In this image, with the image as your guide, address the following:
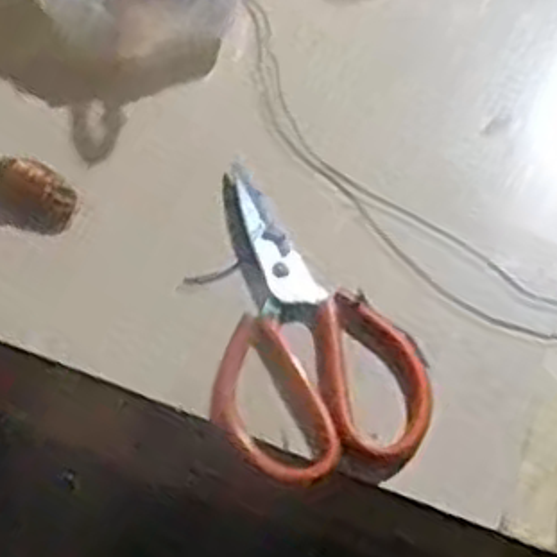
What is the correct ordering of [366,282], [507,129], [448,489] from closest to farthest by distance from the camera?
[448,489] < [366,282] < [507,129]

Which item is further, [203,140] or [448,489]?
[203,140]

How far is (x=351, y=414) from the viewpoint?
55.2cm

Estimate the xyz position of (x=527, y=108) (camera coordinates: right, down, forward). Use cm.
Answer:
(14.9, -10.3, 65.6)

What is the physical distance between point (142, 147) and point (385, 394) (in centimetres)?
21.5

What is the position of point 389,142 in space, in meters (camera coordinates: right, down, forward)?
(0.066, -0.082, 0.649)

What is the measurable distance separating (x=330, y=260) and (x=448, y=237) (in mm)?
70

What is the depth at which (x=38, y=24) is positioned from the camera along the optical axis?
66.3cm

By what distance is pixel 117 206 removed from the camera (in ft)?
2.051

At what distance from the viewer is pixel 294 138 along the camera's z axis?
0.646 metres

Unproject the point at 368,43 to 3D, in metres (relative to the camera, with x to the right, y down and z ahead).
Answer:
(0.057, -0.150, 0.683)

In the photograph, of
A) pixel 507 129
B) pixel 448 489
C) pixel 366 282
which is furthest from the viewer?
pixel 507 129

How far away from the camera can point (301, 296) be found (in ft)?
1.918

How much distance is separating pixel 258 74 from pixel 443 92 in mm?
114

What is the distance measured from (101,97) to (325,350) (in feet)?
0.727

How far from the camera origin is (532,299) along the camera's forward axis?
59.2 centimetres

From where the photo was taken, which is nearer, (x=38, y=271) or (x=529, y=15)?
(x=38, y=271)

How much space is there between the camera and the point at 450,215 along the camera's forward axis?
24.48 inches

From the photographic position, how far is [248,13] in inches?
27.02

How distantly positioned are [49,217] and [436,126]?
0.240 m

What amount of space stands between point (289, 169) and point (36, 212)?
0.152 meters

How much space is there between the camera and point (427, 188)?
0.632 metres
